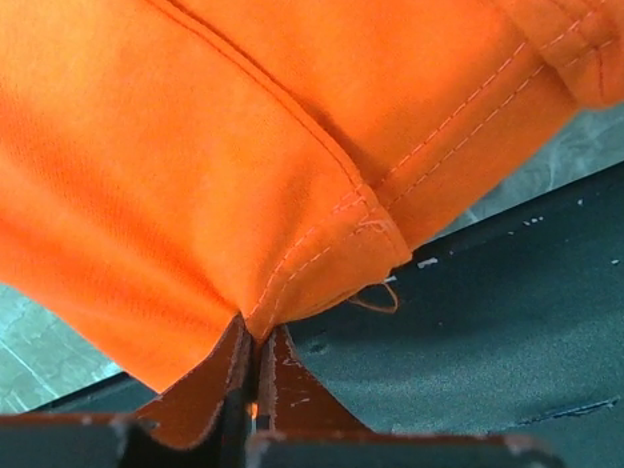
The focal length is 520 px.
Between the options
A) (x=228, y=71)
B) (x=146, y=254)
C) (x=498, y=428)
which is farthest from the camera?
(x=498, y=428)

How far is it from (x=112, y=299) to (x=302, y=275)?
0.054 metres

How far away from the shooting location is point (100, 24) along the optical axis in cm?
10.7

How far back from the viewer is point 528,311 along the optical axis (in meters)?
0.137

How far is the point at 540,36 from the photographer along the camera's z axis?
98mm

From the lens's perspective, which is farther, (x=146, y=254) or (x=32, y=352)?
(x=32, y=352)

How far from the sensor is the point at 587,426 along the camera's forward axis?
0.153 meters

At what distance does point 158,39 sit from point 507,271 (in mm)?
98

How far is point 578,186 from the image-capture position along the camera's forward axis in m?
0.121

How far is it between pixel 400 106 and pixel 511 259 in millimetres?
49

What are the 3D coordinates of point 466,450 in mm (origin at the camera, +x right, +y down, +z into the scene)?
(10, 14, 32)

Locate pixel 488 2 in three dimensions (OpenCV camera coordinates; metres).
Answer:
(0.032, -0.043, 0.100)

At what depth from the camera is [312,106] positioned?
11.4 centimetres

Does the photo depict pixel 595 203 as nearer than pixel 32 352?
Yes

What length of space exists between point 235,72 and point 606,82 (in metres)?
0.070

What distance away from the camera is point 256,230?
0.420ft

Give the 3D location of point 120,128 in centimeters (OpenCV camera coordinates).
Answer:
(-4.4, -2.4, 12.0)

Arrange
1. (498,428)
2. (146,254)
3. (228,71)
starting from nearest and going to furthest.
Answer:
(228,71) → (146,254) → (498,428)

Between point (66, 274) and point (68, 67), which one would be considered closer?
point (68, 67)

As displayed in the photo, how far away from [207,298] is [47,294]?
0.150 feet

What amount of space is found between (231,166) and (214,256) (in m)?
0.025

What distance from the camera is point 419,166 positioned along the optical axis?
4.62 inches

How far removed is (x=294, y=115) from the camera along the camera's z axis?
114mm
